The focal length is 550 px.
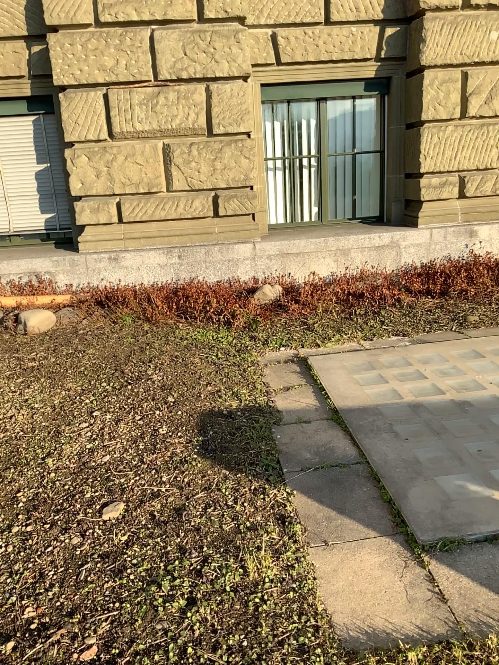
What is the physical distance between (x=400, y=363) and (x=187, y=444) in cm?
162

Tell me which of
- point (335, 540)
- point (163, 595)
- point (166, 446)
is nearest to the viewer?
point (163, 595)

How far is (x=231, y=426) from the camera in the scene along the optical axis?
3.03 m

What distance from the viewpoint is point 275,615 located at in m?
1.74

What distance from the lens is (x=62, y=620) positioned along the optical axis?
1740mm

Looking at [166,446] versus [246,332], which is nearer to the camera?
[166,446]

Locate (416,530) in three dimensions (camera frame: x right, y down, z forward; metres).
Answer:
(0.63, 0.77, 2.08)

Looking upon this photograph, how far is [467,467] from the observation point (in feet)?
8.02

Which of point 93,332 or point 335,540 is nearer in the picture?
point 335,540

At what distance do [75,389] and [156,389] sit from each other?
536 millimetres

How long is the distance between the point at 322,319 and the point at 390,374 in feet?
4.54

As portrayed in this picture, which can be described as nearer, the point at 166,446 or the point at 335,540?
the point at 335,540

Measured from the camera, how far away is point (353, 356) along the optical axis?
3.94 meters

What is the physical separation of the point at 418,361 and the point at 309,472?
152 centimetres

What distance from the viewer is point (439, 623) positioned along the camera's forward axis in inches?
66.7

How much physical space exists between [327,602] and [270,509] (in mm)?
518

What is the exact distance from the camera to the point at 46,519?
2.25 metres

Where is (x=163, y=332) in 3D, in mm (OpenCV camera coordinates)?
(-718, 62, 4680)

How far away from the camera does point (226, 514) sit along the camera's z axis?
224cm

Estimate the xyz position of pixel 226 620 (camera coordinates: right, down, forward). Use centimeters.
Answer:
(-7, 92, 171)

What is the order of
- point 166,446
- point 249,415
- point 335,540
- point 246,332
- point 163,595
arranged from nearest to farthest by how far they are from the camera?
point 163,595 → point 335,540 → point 166,446 → point 249,415 → point 246,332

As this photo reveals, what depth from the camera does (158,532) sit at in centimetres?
214

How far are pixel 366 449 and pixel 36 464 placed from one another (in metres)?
1.61
